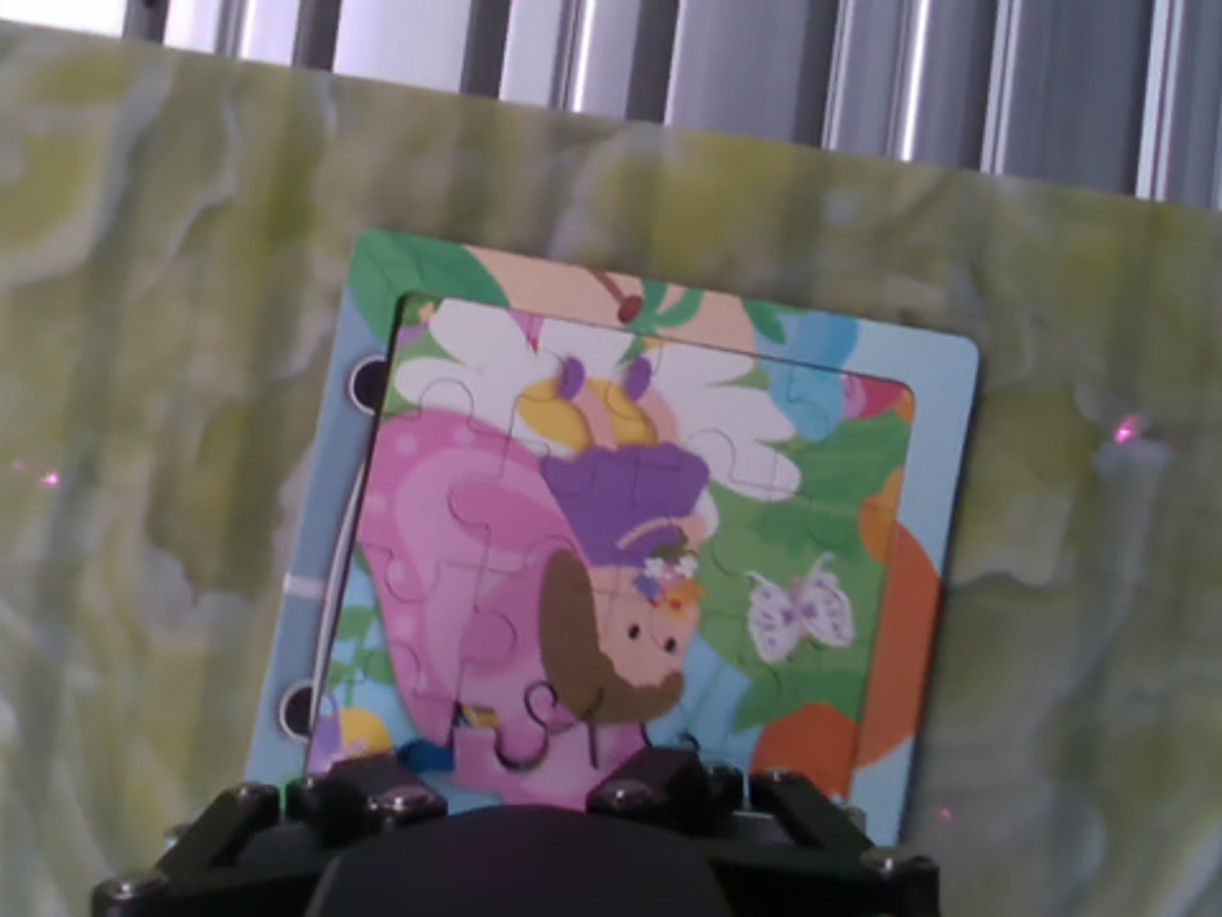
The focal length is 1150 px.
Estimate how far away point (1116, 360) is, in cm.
27.7
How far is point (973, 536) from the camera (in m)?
0.274
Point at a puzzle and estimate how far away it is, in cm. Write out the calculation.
Pixel: (627, 574)
Edge pixels: (310, 499), (934, 613)
Span in the image = sqrt((934 - 310)^2 + (613 - 499)^2) = 634 px
Real span: about 14.7 cm
Distance from the camera = focal length * real span / span in the image = 1150 * 14.7 / 634 = 26.7 cm
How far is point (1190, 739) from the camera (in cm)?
27.4
